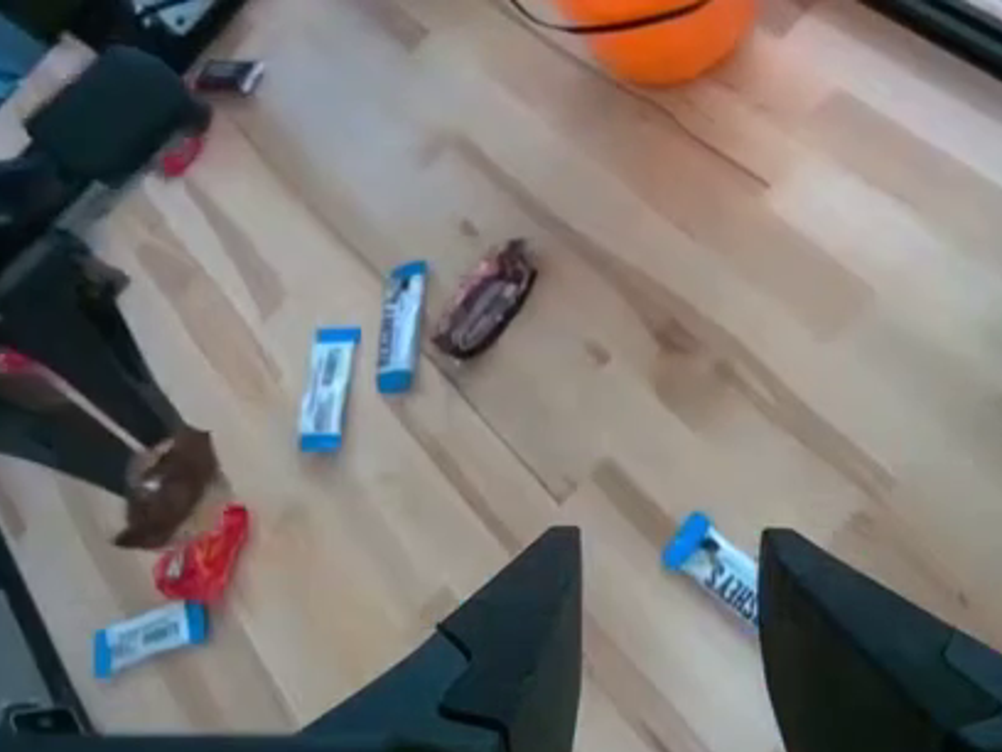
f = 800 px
Interpolating halfway from the red candy wrapper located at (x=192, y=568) toward the dark brown candy bar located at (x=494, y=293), is the new point to the right or left of where you started? Format: JSON Answer: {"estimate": "right"}
In this photo, which way should my eyes move to go from the red candy wrapper to the dark brown candy bar, right or left? Format: JSON Answer: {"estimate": "right"}
Rotate this image 180 degrees: would the dark brown candy bar then appear lower than the red candy wrapper? Format: JSON Answer: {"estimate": "yes"}
In standard image coordinates, where y grows downward, which of the dark brown candy bar or the red candy wrapper has the larger y value? Format: JSON Answer: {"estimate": "the red candy wrapper"}
